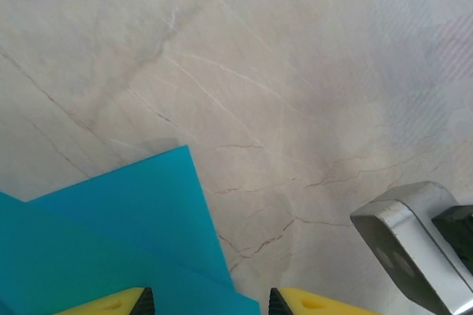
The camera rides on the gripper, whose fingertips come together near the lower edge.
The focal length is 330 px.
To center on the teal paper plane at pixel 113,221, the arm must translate left.
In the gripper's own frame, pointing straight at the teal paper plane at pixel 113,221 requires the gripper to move up.
